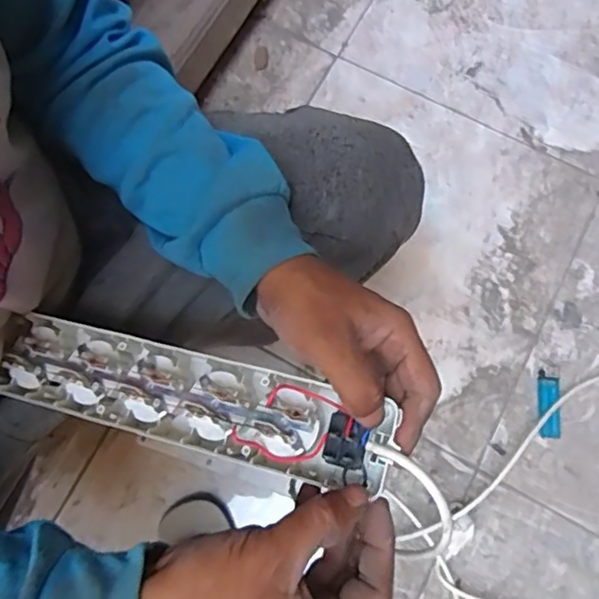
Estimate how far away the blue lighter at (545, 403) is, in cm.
69.7
